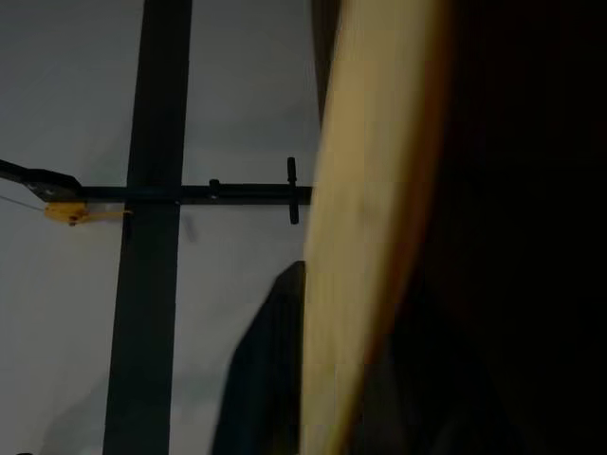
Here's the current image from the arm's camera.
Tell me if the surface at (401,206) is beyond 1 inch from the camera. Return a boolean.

true

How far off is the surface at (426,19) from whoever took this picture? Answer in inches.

2.9 inches

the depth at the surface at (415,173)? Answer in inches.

2.8 inches

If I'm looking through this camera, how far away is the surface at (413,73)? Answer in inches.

2.9 inches

